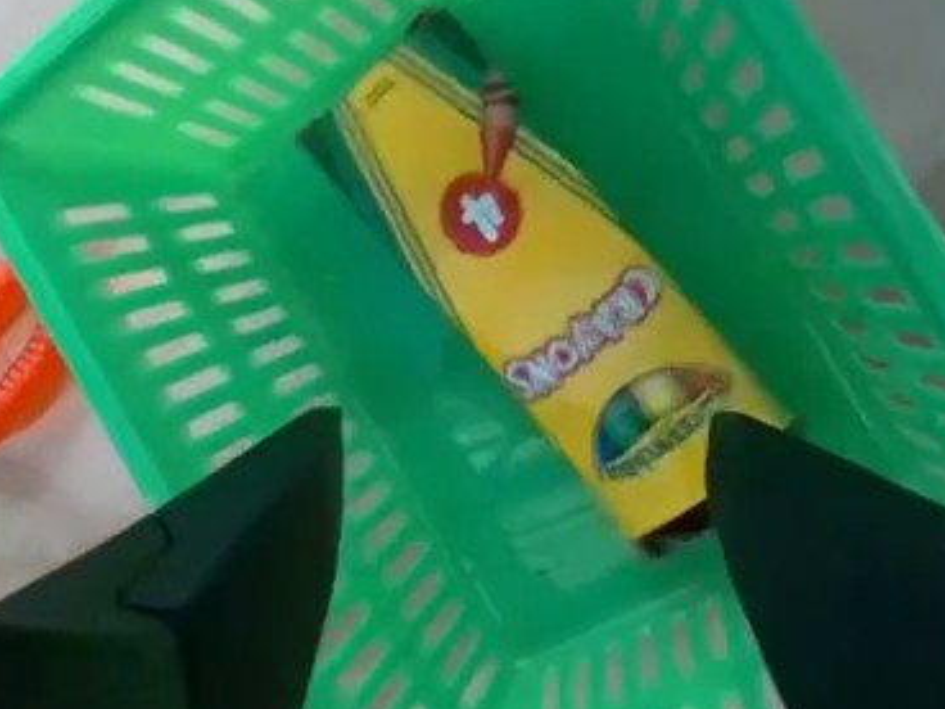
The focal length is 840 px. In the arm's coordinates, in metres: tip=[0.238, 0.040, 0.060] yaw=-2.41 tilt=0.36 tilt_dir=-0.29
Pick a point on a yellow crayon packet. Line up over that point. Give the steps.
Yellow crayon packet: at (543, 304)
Spot straight below the gripper: (543, 406)
Gap right in the image ~ 0.000 m
Gap up in the image ~ 0.018 m
Image right, in the arm's axes = (cos(yaw), sin(yaw)) = (cos(-2.41), sin(-2.41)) = (-0.744, -0.668)
Image up, in the arm's axes = (-sin(yaw), cos(yaw)) = (0.668, -0.744)
Move = gap right * image right + gap up * image up = 0.000 * (-0.744, -0.668) + 0.018 * (0.668, -0.744) = (0.012, -0.013) m
Target = tip + move = (0.238, 0.040) + (0.012, -0.013) = (0.250, 0.027) m
Distance to move = sqrt(0.012**2 + (-0.013)**2) = 0.018 m
Lined up to begin with (within 0.02 m)? 0.018 < 0.02, so yes
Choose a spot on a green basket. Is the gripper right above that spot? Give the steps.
Green basket: at (129, 19)
Spot straight below the gripper: (543, 406)
Gap right in the image ~ -0.059 m
Gap up in the image ~ 0.062 m
Image right, in the arm's axes = (cos(yaw), sin(yaw)) = (cos(-2.41), sin(-2.41)) = (-0.744, -0.668)
Image up, in the arm's axes = (-sin(yaw), cos(yaw)) = (0.668, -0.744)
Move = gap right * image right + gap up * image up = -0.059 * (-0.744, -0.668) + 0.062 * (0.668, -0.744) = (0.085, -0.007) m
Target = tip + move = (0.238, 0.040) + (0.085, -0.007) = (0.323, 0.033) m
Distance to move = sqrt(0.085**2 + (-0.007)**2) = 0.085 m
Lined up (within 0.02 m)? 0.085 >= 0.02, so no
